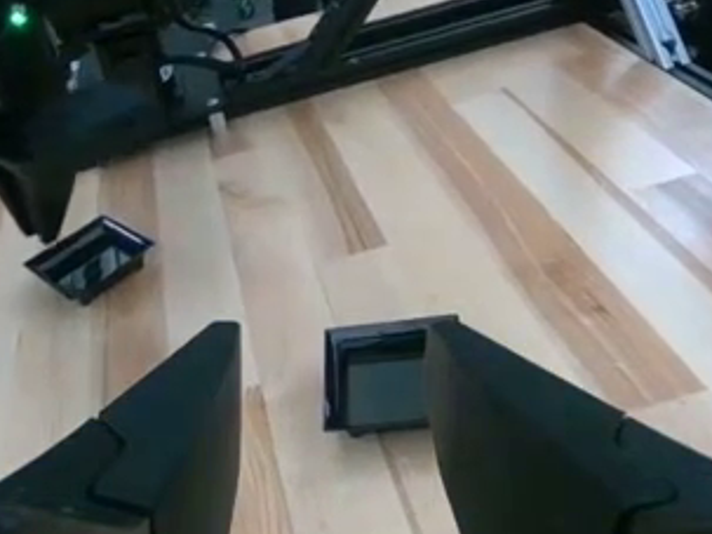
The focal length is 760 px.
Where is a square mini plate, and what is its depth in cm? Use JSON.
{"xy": [92, 257], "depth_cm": 47.2}
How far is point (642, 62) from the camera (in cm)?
54.0
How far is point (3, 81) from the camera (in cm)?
34.3
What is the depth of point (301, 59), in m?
0.602
